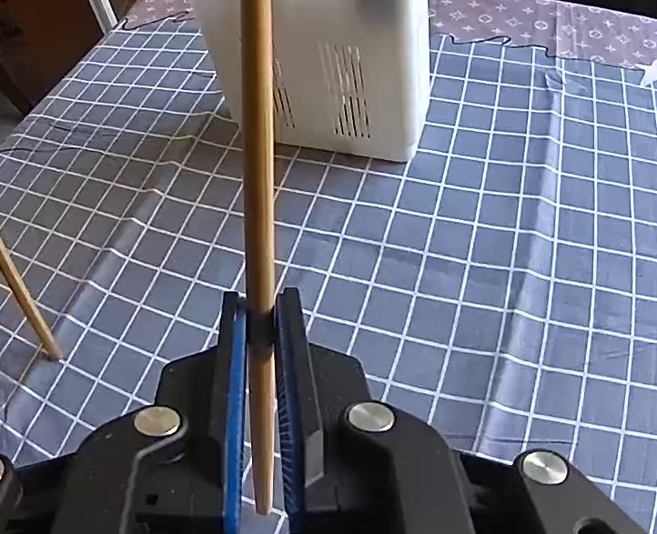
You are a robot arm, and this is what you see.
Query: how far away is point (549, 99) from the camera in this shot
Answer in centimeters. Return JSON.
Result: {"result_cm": 38.4}
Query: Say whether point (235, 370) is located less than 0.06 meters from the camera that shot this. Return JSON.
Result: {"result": false}
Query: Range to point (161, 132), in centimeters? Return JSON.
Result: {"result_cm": 42.1}
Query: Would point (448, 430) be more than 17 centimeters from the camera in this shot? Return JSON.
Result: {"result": true}
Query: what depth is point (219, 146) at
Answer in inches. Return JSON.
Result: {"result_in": 15.8}
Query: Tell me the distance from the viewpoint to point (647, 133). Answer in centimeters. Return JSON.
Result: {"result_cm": 35.6}
